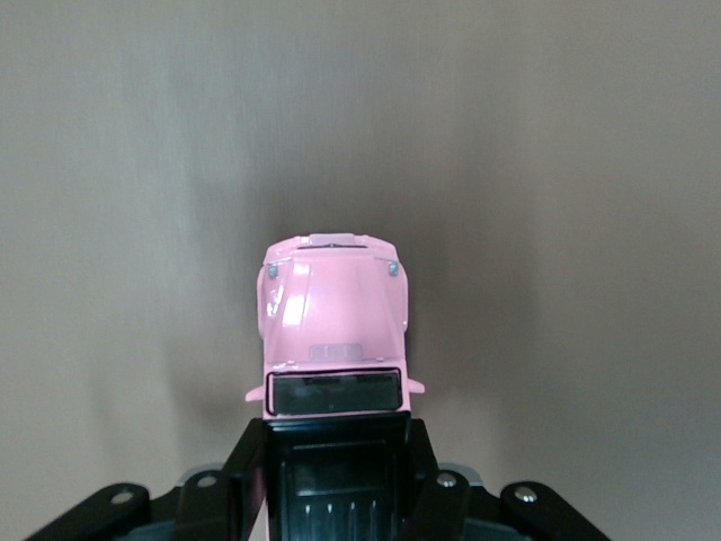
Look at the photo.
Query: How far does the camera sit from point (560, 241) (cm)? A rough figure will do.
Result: ~18 centimeters
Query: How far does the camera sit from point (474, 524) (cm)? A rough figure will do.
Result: ~10 centimeters
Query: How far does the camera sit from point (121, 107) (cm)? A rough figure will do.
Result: ~15 centimeters
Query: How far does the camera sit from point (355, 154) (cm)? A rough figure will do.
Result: ~16 centimeters
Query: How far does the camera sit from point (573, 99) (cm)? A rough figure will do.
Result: ~17 centimeters
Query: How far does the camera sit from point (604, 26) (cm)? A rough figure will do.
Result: ~17 centimeters
